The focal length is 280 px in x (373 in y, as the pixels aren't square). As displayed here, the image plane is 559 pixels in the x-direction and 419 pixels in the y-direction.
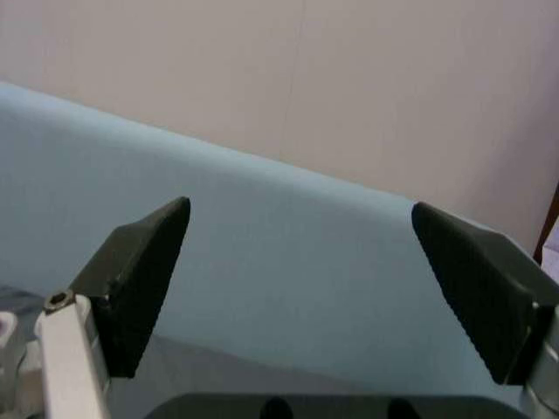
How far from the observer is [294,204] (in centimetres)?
36.3

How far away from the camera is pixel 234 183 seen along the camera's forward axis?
1.183ft

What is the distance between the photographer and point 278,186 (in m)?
0.361

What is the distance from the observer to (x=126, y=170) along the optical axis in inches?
14.16
